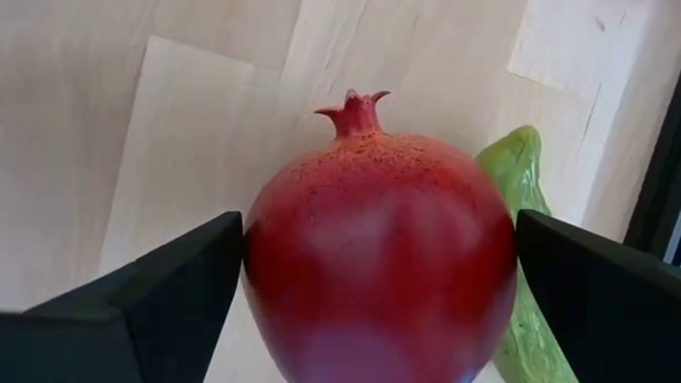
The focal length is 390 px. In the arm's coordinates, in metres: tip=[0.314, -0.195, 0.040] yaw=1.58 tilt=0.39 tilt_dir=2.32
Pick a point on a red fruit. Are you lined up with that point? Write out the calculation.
Red fruit: at (381, 260)
Where the gripper would land: (373, 237)
Gap right in the picture ≈ -0.007 m, after correcting for the viewing angle (in raw pixels, the point is right of the landing spot)
Gap up in the picture ≈ 0.002 m
Picture right, in the arm's axes = (cos(yaw), sin(yaw)) = (cos(1.58), sin(1.58)) = (-0.009, 1.000)
Picture up, in the arm's axes = (-sin(yaw), cos(yaw)) = (-1.000, -0.009)
Move = gap right × picture right + gap up × picture up = -0.007 × (-0.009, 1.000) + 0.002 × (-1.000, -0.009) = (-0.002, -0.007) m
New position = tip + move = (0.314, -0.195) + (-0.002, -0.007) = (0.312, -0.202) m
Length of the move = √((-0.002)² + (-0.007)²) = 0.007 m
Lined up (within 0.02 m)? 0.007 < 0.02, so yes
